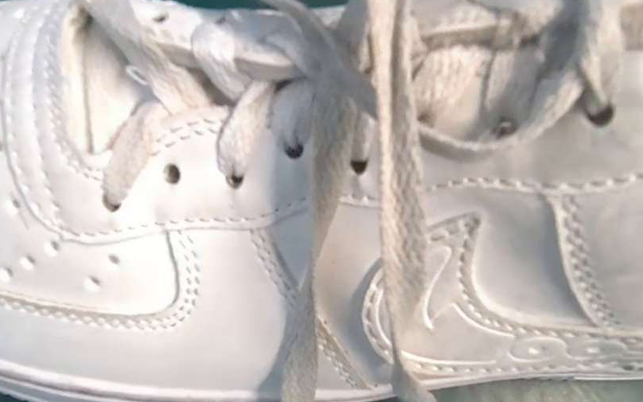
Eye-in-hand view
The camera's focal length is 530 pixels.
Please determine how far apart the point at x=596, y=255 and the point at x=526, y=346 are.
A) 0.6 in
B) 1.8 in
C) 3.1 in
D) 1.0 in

D

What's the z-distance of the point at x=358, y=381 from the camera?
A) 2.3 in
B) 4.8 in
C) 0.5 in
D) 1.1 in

B

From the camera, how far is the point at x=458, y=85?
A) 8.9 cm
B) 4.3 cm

A

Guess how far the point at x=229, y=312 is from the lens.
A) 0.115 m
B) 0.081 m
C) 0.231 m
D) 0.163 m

A

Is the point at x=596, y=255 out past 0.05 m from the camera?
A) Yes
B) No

A

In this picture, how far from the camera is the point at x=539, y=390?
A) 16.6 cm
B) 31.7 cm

A

